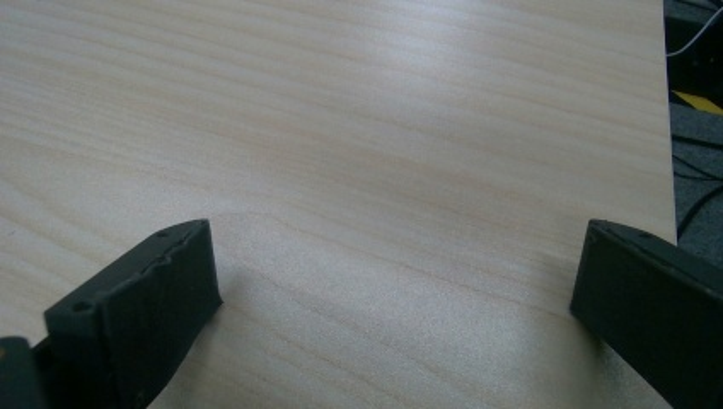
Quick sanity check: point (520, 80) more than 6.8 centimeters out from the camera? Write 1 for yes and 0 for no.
1
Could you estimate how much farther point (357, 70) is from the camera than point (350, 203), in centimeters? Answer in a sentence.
The depth of point (357, 70) exceeds that of point (350, 203) by 2.6 centimeters.
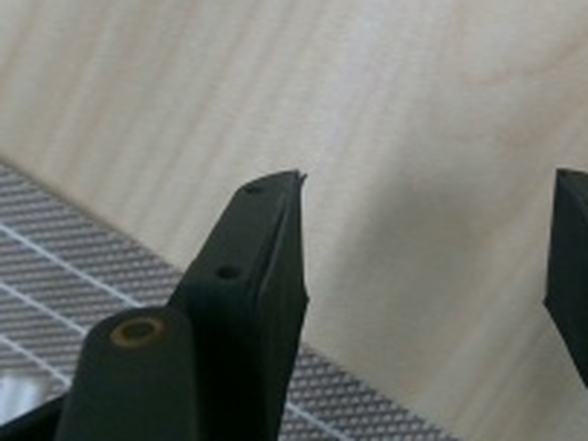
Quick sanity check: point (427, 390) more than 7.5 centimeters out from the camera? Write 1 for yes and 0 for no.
1
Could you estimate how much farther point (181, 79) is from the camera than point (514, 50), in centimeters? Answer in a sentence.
The depth of point (181, 79) exceeds that of point (514, 50) by 2.2 centimeters.
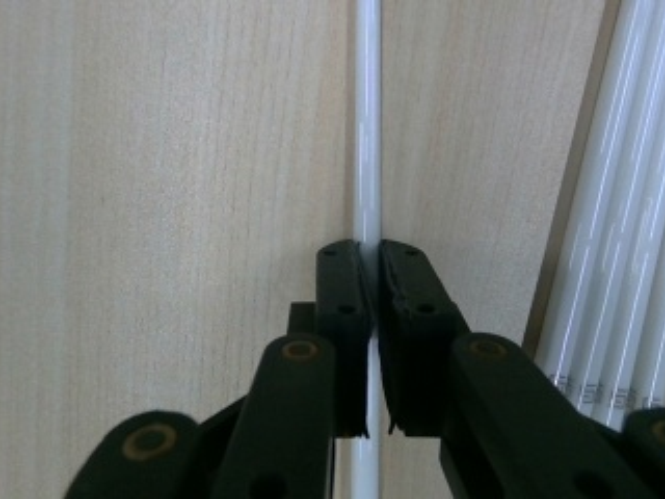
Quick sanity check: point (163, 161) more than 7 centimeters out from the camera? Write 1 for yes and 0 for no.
1
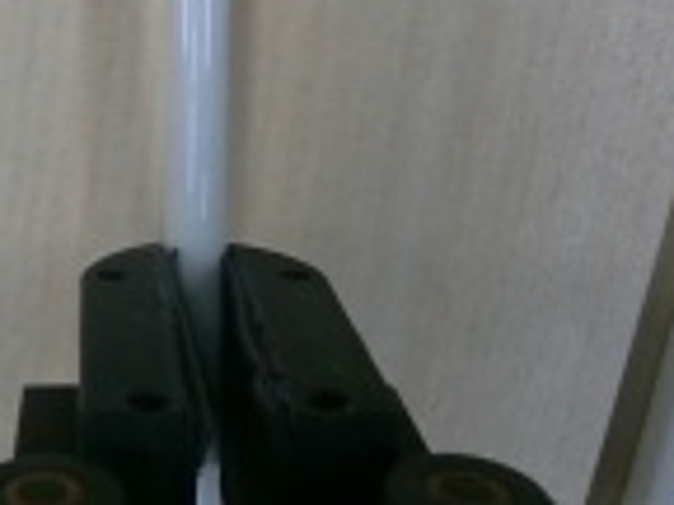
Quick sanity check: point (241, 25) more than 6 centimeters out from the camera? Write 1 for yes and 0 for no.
1
